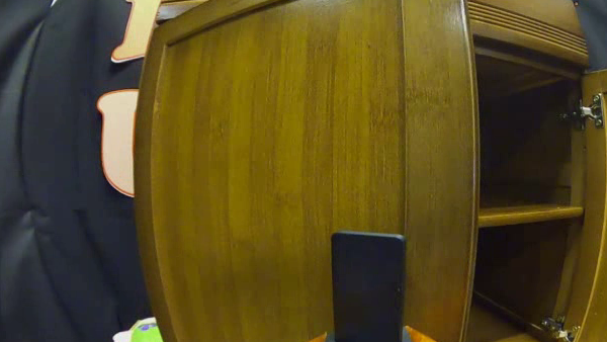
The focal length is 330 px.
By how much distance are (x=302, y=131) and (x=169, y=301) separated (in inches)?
8.06

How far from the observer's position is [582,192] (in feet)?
1.01

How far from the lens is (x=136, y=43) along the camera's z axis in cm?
77.2

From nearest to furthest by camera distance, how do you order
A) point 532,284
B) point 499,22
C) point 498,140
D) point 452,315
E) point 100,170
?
point 452,315 → point 499,22 → point 532,284 → point 498,140 → point 100,170

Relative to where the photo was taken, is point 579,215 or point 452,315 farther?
point 579,215

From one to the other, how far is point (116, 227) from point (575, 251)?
1.00 m

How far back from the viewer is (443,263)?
5.44 inches

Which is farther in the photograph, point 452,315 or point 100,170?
point 100,170

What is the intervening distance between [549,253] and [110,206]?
0.99 meters

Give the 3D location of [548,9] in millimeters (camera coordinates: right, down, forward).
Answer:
(319, -266, 296)

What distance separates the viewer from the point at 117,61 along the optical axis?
0.77 m

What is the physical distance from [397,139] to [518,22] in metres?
0.31

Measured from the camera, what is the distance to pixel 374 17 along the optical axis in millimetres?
160

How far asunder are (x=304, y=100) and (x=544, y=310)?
0.48 meters

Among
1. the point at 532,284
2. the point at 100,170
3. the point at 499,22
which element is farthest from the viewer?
the point at 100,170

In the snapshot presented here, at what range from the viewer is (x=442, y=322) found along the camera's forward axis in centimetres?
13.3

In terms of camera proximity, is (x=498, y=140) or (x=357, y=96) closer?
(x=357, y=96)

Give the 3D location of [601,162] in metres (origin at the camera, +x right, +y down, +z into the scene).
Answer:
(0.364, -0.020, 0.274)

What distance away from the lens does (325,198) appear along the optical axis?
0.17 metres

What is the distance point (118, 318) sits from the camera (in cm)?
78.5

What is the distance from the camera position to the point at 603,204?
0.877 ft

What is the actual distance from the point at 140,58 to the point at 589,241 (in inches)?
41.88

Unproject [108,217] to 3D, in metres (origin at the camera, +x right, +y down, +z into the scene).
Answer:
(-0.548, 0.131, 0.776)
